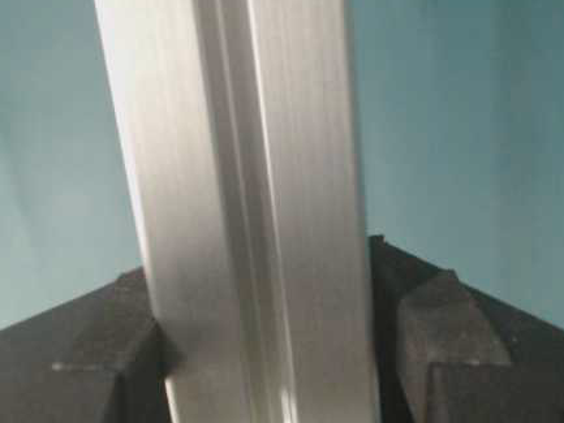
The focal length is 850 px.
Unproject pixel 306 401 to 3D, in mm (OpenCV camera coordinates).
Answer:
(4, 27, 119)

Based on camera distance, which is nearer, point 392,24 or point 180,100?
point 180,100

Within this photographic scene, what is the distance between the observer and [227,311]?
115 millimetres

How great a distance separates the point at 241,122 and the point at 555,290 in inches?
13.29

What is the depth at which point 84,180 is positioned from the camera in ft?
1.318

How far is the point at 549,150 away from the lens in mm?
389

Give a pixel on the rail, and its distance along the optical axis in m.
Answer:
(236, 159), 0.110 m

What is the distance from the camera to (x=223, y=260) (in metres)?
0.112

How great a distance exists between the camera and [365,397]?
118mm

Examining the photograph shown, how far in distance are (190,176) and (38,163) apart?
0.308 m

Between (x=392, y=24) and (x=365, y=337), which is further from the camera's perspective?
(x=392, y=24)

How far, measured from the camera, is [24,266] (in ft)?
1.370

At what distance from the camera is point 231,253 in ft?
0.368

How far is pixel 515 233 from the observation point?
40.4 cm

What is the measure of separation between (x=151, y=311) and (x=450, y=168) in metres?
0.297

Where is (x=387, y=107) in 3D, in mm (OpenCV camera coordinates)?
(47, -47, 383)
